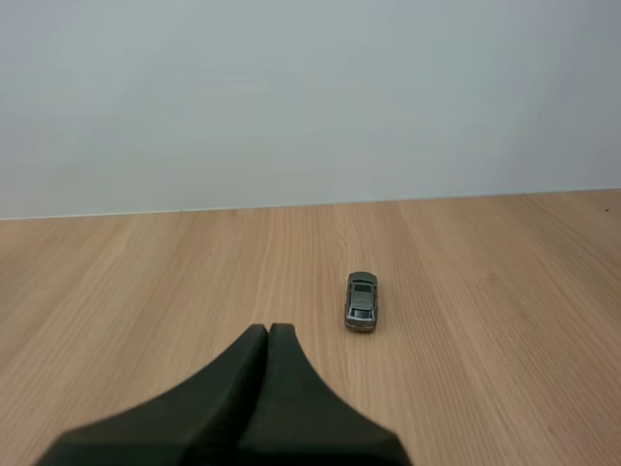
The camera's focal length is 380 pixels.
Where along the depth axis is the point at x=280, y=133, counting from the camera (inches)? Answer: 17.4
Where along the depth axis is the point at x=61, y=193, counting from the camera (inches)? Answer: 19.1
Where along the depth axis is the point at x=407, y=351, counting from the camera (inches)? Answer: 10.9
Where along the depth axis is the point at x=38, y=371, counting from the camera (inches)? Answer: 11.1
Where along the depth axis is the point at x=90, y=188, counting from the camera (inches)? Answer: 18.9
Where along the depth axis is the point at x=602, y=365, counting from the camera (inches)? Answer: 10.2
